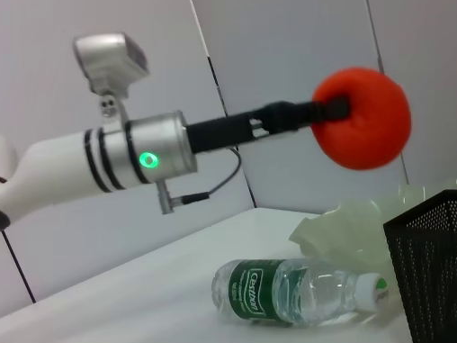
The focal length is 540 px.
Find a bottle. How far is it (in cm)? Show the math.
Location: (304, 293)
Edges: (300, 258), (300, 324)
Span in pixels = 324 − 258 = 66 px
Real span ≈ 6.0 cm
Depth = focal length × real span ÷ span in pixels = 540 × 6.0 ÷ 66 = 49.1 cm
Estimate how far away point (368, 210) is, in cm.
66.1
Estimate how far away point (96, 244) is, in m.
0.890
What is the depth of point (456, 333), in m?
0.364
